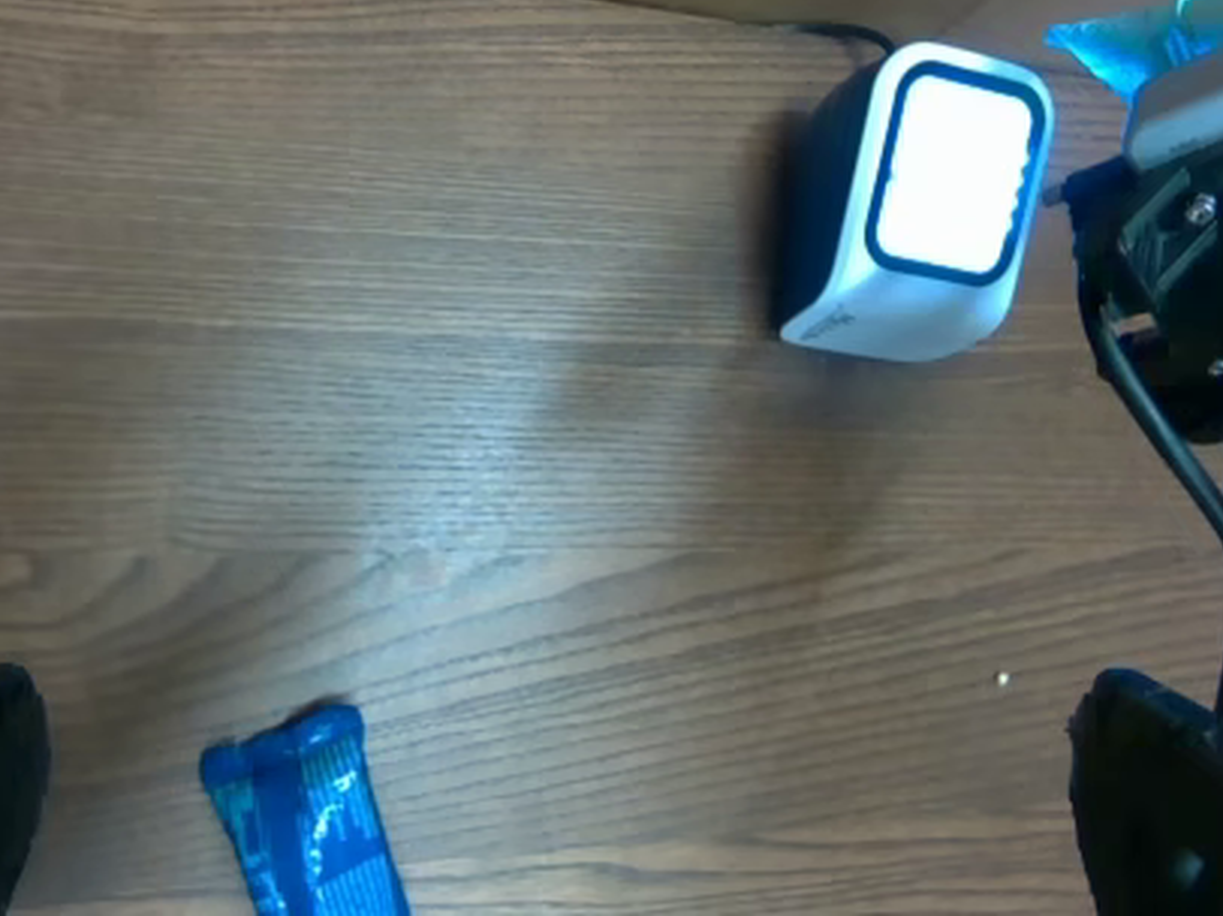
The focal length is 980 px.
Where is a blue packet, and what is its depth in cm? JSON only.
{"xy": [284, 781], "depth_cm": 35.3}
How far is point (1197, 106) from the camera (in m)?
0.210
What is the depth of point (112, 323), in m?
0.380
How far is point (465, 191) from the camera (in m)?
0.429
